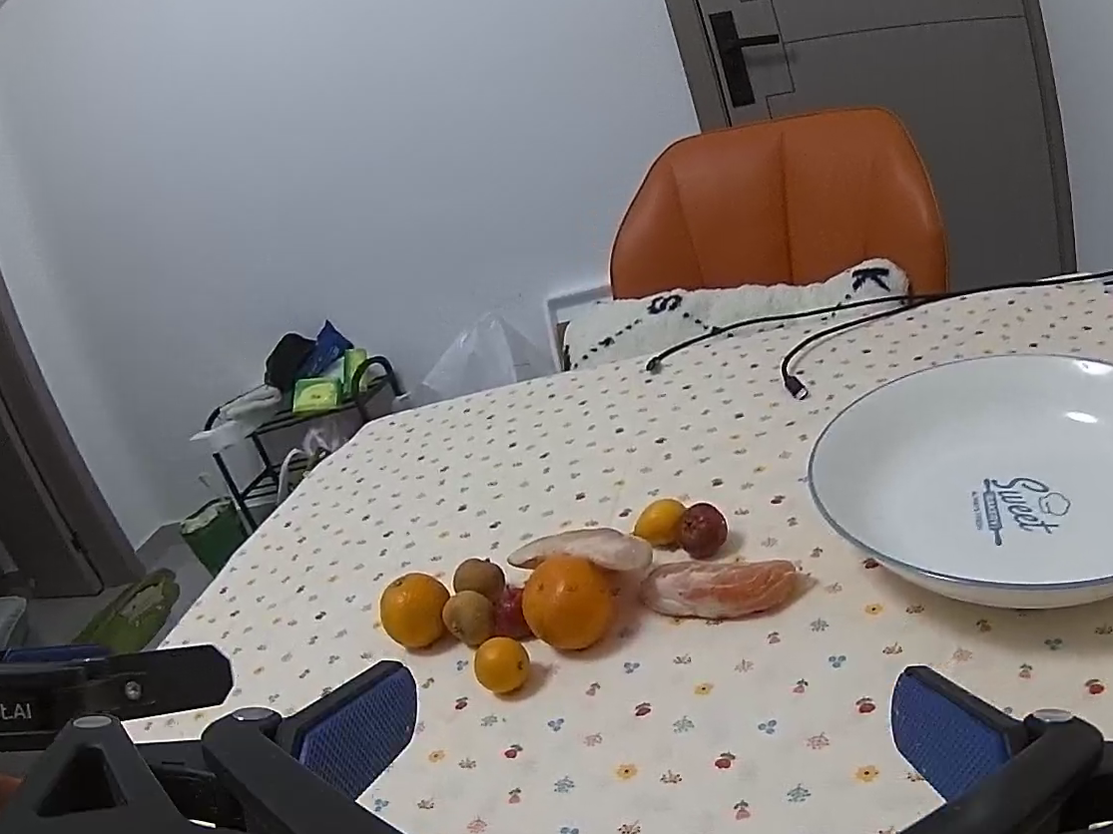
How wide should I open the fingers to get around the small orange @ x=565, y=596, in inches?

1.6

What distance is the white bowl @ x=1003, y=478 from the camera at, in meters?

0.356

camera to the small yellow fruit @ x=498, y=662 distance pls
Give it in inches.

12.6

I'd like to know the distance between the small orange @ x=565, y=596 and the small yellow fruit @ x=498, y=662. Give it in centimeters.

4.3

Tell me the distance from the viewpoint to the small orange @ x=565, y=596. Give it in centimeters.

32.7

